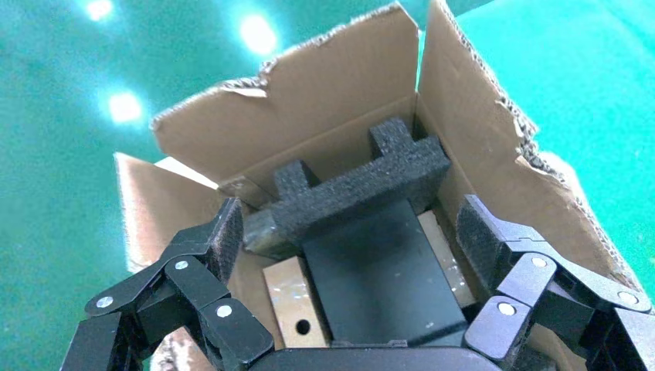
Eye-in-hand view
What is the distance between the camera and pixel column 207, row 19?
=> 20.4 inches
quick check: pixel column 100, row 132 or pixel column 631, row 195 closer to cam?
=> pixel column 631, row 195
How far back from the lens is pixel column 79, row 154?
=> 20.2 inches
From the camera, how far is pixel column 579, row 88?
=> 16.1 inches
